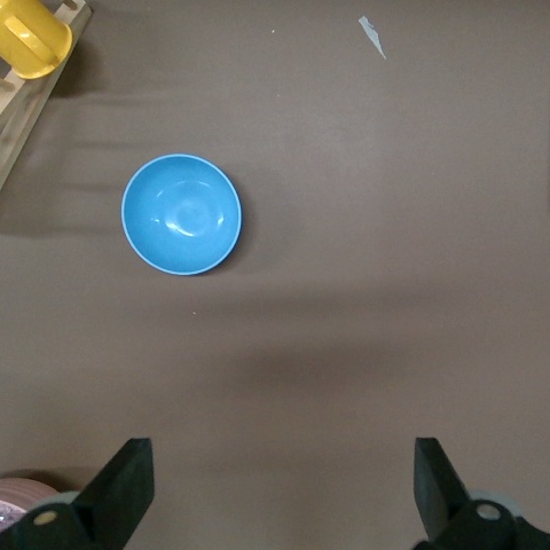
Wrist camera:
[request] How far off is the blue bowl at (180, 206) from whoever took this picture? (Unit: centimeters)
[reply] 52.8 cm
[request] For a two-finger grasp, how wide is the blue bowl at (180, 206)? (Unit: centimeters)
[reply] 13.2 cm
